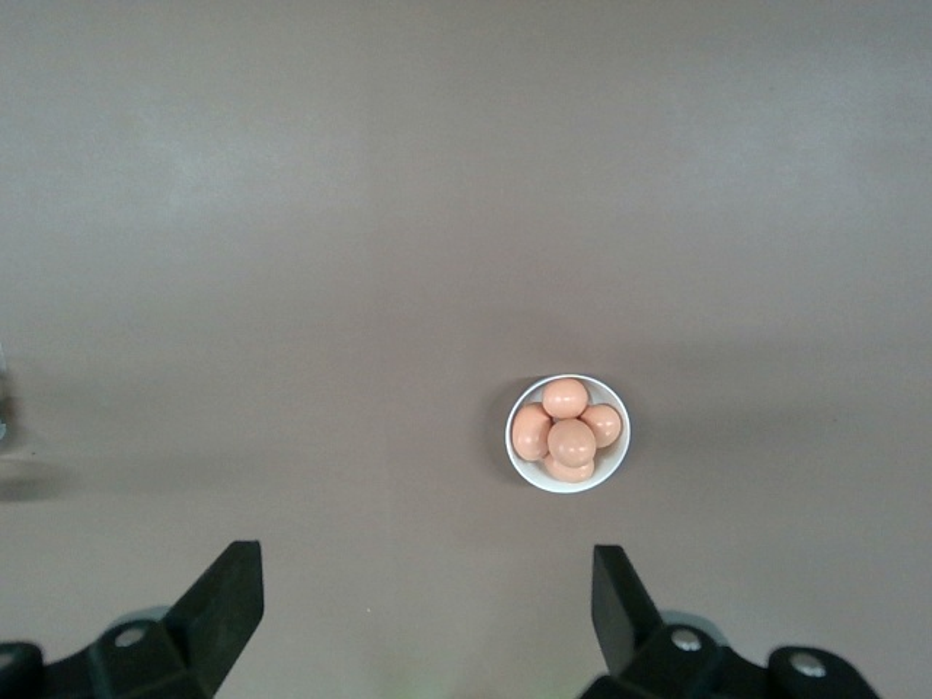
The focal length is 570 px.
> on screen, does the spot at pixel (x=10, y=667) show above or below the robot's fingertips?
below
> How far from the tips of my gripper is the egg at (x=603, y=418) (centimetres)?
38.9
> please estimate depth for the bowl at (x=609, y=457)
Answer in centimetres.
54.5
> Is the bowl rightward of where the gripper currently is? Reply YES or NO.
YES
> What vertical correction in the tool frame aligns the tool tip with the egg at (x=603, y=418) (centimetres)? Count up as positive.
-4.5
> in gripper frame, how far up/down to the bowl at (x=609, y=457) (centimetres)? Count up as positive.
-8.7
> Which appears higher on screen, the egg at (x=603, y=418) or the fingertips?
the egg at (x=603, y=418)
